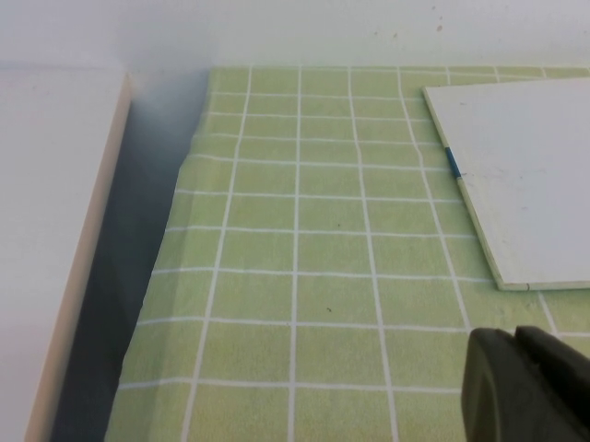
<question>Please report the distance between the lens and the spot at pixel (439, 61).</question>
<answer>About 595 mm.</answer>
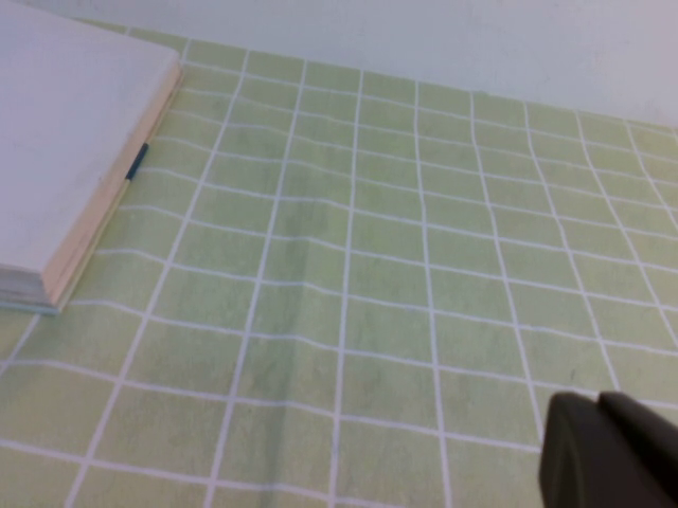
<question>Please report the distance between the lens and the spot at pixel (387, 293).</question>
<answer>About 356 mm.</answer>
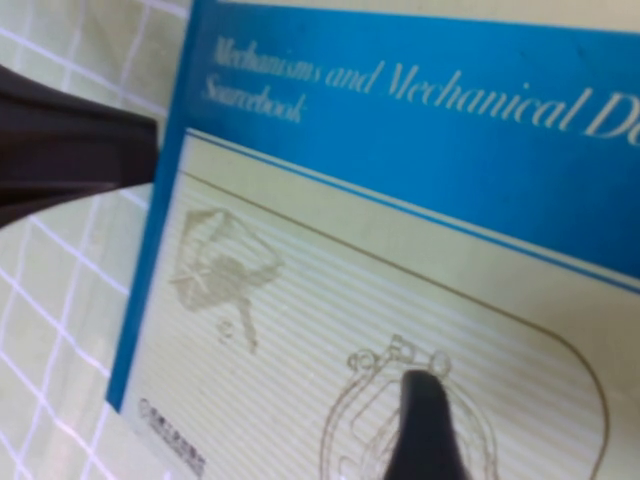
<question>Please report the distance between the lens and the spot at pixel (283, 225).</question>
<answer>About 196 mm.</answer>
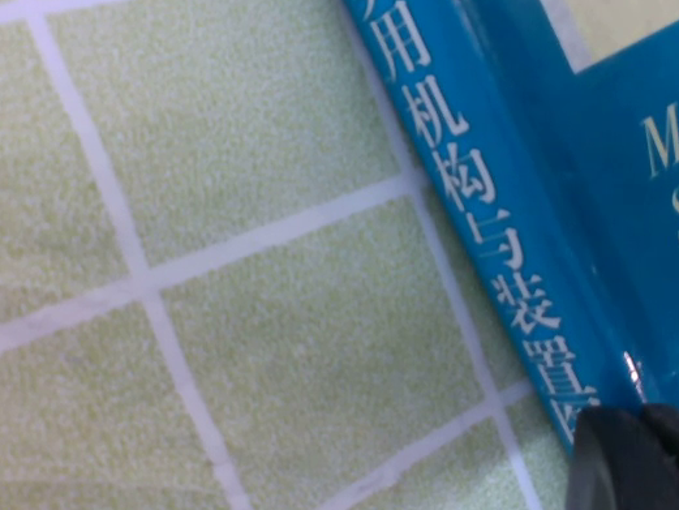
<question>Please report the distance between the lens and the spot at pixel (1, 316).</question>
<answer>About 105 mm.</answer>
